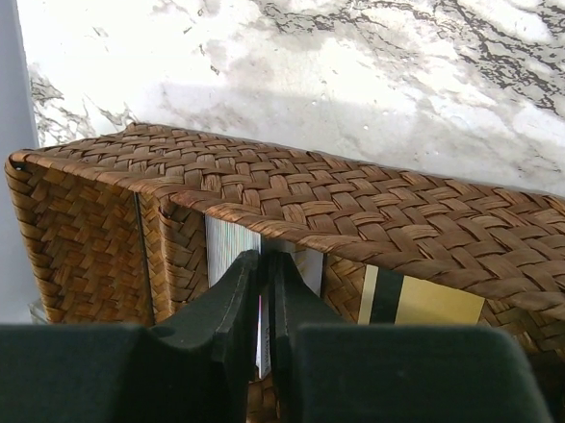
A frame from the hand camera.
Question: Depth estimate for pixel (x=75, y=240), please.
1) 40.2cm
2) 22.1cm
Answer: 2)

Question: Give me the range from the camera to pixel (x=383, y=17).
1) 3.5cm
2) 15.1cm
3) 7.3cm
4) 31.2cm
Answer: 2)

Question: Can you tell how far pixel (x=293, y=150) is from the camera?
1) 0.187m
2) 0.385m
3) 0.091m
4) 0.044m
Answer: 1)

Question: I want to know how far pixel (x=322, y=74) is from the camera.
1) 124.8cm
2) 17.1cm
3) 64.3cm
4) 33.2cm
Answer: 2)

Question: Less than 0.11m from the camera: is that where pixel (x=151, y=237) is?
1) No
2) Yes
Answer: 1)

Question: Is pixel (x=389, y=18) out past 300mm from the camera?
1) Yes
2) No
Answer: 2)

